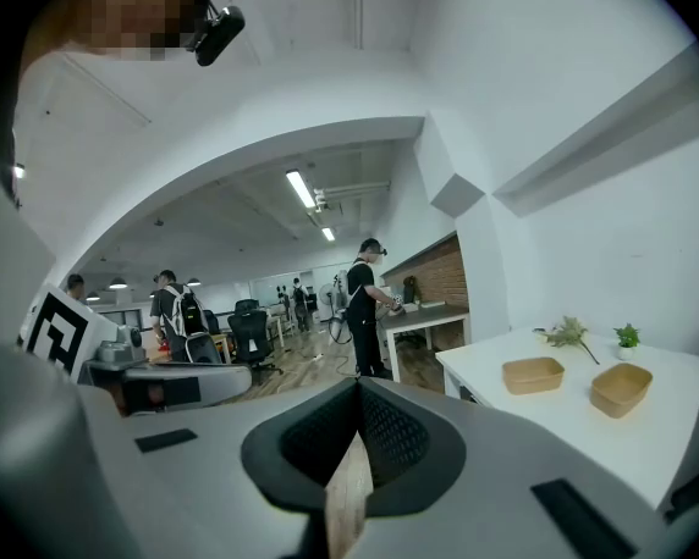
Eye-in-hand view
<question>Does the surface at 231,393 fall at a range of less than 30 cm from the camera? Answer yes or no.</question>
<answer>yes</answer>
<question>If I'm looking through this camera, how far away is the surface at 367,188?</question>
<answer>307.8 cm</answer>
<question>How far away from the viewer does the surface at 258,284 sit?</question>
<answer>466.3 cm</answer>
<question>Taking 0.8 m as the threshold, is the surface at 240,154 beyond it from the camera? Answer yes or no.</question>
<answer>yes</answer>
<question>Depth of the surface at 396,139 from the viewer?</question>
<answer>214.7 cm</answer>
